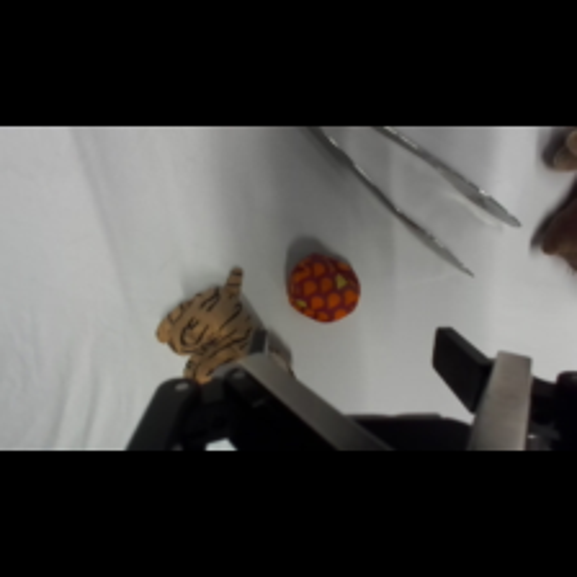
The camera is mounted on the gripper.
the ball at x=323, y=287 aperture needed: 6.5 cm
